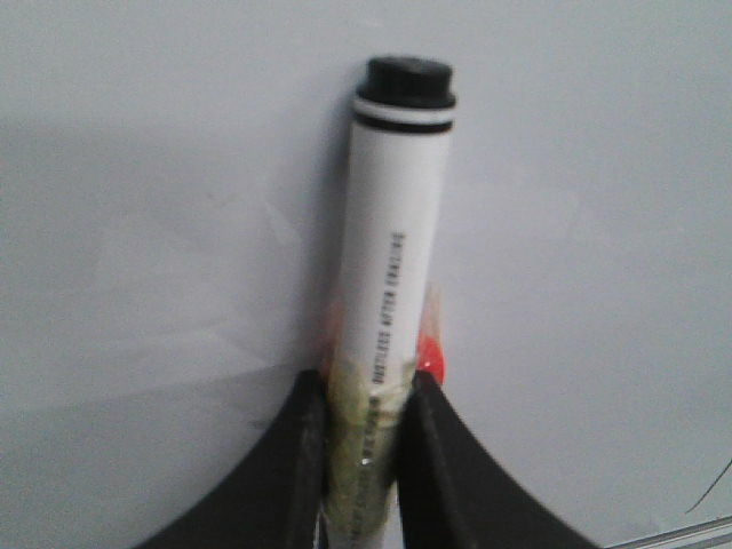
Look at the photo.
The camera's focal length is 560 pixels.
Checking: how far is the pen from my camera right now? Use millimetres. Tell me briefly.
Maybe 85 mm.
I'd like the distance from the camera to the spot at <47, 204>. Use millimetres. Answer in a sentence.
I'd say 89 mm.
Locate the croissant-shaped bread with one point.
This image doesn't seem to have a croissant-shaped bread in it.
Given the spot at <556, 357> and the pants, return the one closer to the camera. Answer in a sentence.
I can't find the pants in this picture.
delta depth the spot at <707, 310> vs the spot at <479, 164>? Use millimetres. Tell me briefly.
By about 45 mm.
